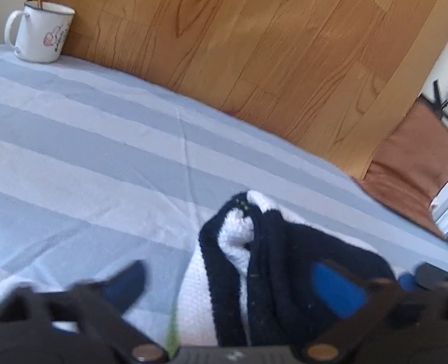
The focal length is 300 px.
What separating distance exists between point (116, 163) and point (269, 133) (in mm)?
357

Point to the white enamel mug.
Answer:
[39,33]

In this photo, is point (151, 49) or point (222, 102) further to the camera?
point (222, 102)

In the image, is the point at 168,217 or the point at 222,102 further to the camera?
the point at 222,102

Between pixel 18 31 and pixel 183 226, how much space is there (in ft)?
1.332

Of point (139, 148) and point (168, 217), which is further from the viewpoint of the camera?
point (139, 148)

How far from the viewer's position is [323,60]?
0.500 meters

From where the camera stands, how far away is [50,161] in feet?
0.759

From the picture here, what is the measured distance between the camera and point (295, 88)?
0.534 metres

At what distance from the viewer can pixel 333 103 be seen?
0.554 meters

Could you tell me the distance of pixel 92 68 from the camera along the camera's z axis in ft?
1.426

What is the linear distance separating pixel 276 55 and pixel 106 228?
1.383 ft

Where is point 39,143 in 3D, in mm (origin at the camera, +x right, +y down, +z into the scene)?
(-175, -38, 240)

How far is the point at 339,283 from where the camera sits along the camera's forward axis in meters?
0.113

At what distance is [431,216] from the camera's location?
71.5 cm

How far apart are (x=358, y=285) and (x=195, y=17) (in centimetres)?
46.4

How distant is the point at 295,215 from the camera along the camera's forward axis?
354 mm

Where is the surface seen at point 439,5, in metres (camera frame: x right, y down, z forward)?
(0.444, -0.380, 0.416)
